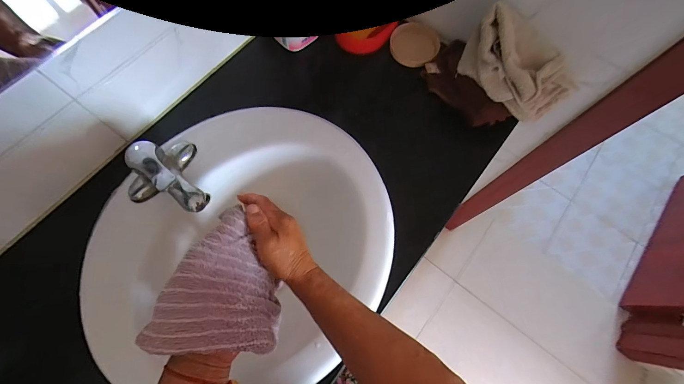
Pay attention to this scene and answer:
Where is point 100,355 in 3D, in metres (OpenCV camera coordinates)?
(-0.341, 0.231, 0.441)

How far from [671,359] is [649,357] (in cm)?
8.1

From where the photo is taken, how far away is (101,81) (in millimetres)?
457

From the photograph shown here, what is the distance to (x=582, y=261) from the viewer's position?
131.0 centimetres

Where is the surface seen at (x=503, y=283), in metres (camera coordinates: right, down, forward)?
(0.788, 0.447, 1.523)

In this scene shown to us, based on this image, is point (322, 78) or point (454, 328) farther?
point (454, 328)

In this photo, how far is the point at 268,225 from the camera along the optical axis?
368 millimetres

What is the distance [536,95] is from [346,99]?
0.329 m

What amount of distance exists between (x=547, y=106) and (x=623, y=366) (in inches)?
50.18

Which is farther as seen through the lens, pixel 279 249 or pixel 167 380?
pixel 279 249

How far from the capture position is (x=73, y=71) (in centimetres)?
42.0

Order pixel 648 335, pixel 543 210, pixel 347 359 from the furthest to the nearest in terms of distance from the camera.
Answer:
pixel 543 210 → pixel 648 335 → pixel 347 359

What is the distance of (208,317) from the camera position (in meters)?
0.290

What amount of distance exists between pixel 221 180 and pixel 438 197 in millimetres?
383

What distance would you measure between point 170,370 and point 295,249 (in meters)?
0.164

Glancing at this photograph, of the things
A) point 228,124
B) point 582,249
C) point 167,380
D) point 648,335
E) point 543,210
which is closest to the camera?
point 167,380

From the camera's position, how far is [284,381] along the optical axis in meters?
0.438

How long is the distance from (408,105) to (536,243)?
1.227 meters

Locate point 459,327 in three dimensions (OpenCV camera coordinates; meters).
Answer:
(0.461, 0.536, 1.230)

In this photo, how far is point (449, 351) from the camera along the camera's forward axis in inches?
47.83

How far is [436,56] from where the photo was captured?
62.4 centimetres

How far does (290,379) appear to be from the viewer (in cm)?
44.0

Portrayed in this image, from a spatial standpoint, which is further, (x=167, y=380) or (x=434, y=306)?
(x=434, y=306)
